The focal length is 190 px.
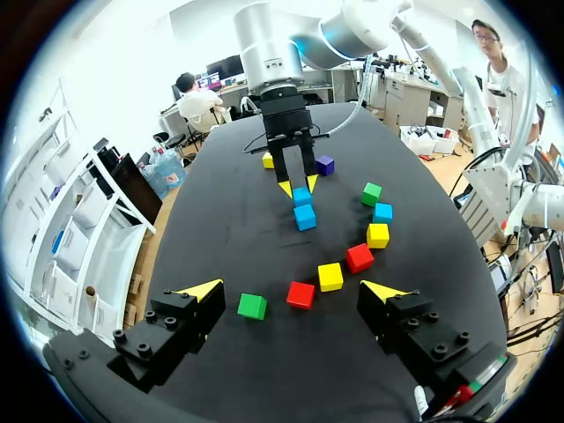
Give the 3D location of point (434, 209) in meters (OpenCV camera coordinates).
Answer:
(0.303, -0.013, 0.303)

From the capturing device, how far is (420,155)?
160.3cm

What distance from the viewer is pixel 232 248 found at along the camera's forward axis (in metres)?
0.320

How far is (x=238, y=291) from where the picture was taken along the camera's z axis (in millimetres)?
267

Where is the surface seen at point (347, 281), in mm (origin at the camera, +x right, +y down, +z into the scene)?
(84, 98, 254)

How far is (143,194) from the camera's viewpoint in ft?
4.577

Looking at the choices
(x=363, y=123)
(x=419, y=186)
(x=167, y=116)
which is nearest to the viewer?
(x=419, y=186)

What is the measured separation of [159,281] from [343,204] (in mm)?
403

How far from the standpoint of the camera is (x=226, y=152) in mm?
554

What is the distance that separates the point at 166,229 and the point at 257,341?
0.335m

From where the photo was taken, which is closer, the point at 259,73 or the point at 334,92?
the point at 259,73

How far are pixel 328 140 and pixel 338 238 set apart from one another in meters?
0.332

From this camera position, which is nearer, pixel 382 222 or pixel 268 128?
pixel 268 128

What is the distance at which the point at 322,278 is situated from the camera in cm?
23.6

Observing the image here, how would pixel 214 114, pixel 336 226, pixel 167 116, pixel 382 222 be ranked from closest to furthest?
pixel 382 222, pixel 336 226, pixel 214 114, pixel 167 116

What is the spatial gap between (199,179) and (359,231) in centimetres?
44.3

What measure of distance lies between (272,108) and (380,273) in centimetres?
30.0

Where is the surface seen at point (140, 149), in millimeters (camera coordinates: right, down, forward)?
(-1952, -863, 1708)

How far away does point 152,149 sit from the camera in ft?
5.455

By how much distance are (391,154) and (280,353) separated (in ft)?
1.679

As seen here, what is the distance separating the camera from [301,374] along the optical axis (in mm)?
175

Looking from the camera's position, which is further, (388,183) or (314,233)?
(388,183)

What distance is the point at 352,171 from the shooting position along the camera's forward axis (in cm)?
40.7
